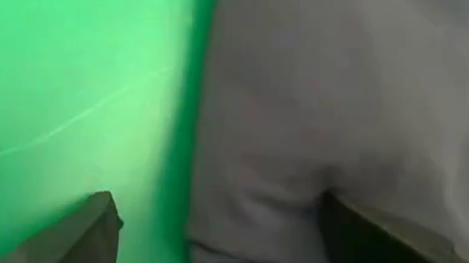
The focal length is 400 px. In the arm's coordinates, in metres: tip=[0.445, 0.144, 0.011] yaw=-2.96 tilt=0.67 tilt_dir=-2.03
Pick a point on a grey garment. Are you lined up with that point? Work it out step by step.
Grey garment: at (366, 32)
Going straight down, the gripper lands at: (221, 218)
Gap right in the picture ≈ 0.037 m
Gap up in the picture ≈ 0.053 m
Picture right, in the arm's axes = (cos(yaw), sin(yaw)) = (cos(-2.96), sin(-2.96)) = (-0.984, -0.181)
Picture up, in the arm's axes = (-sin(yaw), cos(yaw)) = (0.181, -0.984)
Move = gap right × picture right + gap up × picture up = 0.037 × (-0.984, -0.181) + 0.053 × (0.181, -0.984) = (-0.027, -0.059) m
New position = tip + move = (0.445, 0.144) + (-0.027, -0.059) = (0.418, 0.085) m
Distance to move = √((-0.027)² + (-0.059)²) = 0.065 m
Lined up (within 0.02 m)? 0.065 ≥ 0.02, so no
